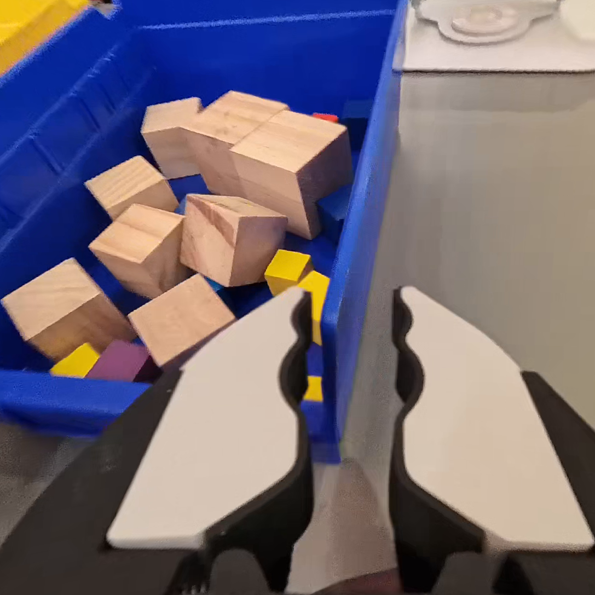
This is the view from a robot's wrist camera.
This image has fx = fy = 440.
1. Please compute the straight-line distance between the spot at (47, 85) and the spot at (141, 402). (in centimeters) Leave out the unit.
27
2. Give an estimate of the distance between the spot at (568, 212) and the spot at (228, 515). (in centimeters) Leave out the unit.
28
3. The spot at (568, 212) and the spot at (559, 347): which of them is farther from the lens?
spot at (568, 212)
